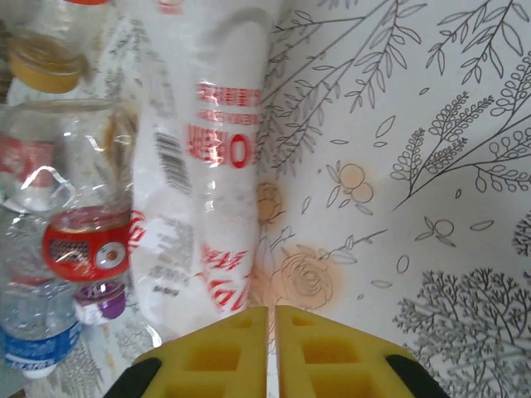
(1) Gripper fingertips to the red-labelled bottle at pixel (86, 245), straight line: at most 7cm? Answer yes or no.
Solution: no
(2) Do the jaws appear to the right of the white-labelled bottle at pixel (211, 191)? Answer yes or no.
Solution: yes
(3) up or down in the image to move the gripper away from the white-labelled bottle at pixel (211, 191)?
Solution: down
